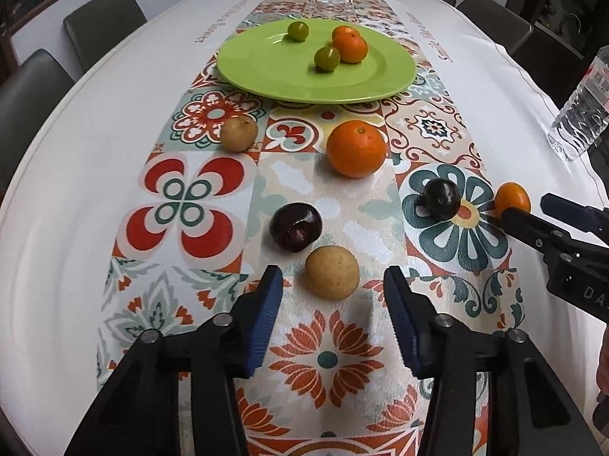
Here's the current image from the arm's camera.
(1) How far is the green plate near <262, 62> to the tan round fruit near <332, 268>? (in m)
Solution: 0.236
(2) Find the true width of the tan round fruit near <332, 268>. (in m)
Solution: 0.027
